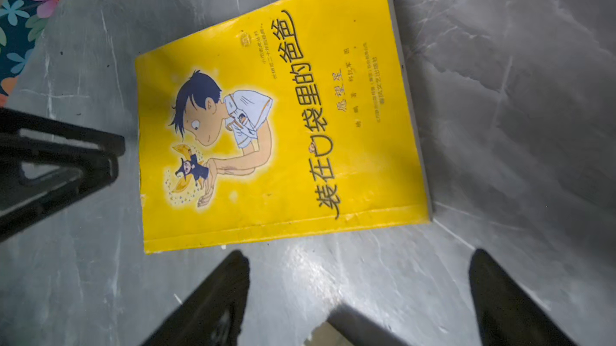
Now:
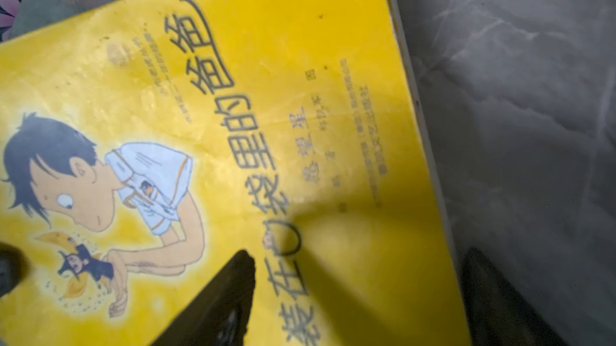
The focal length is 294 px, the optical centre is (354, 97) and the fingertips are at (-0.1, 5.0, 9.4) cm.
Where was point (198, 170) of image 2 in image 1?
[275, 106]
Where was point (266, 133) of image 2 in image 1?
[318, 84]
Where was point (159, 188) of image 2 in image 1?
[249, 118]
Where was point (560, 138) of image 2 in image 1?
[483, 93]
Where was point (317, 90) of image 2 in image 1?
[349, 59]
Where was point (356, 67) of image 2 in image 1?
[371, 47]
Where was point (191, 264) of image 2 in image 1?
[259, 166]
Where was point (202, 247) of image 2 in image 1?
[269, 154]
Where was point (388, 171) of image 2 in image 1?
[385, 102]
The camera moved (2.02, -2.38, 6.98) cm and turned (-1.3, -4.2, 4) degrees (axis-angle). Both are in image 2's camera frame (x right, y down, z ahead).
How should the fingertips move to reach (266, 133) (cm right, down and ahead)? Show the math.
Same point in image 1: (318, 84)
Lens distortion: small
With the camera's turn undone = (318, 84) rotated by (1.3, 4.2, -4) degrees = (339, 79)
Shift in x = 339 - 266 = 73 px
Pixels from centre = 339 - 354 = -15 px
Depth = (focal length × move right - pixels from centre × move ahead) / shift = (294 × 2.02 - (-15) × 6.98) / 73 = (593.88 - (-104.7)) / 73 = 698.58 / 73 = 9.6 cm
Right of the camera = (x - centre x) × depth / focal length = (266 - 354) × 9.6 / 294 = -2.9 cm
Down from the camera = (y - centre y) × depth / focal length = (133 - 97) × 9.6 / 294 = 1.2 cm
From the fingertips = (right, down, depth) - fingertips = (-2.9, 1.2, 9.6) - (-0.1, 5.0, 9.4) = (-2.8, -3.8, 0.2) cm
Between the fingers? no
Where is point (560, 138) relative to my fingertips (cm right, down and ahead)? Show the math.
Same point in image 1: (483, 93)
Lens distortion: small
With the camera's turn undone = (483, 93) rotated by (1.3, 4.2, -4) degrees = (509, 76)
Shift in y = 76 - 138 = -62 px
Pixels from centre = 76 - 97 = -21 px
Depth = (focal length × move down - pixels from centre × move ahead) / shift = (294 × (-2.38) - (-21) × 6.98) / (-62) = (-699.72 - (-146.58)) / (-62) = -553.14 / (-62) = 8.9 cm
Right of the camera = (x - centre x) × depth / focal length = (560 - 354) × 8.9 / 294 = 6.2 cm
Down from the camera = (y - centre y) × depth / focal length = (138 - 97) × 8.9 / 294 = 1.2 cm
From the fingertips = (right, down, depth) - fingertips = (6.2, 1.2, 8.9) - (-0.1, 5.0, 9.4) = (6.3, -3.8, -0.5) cm
Between the fingers? no
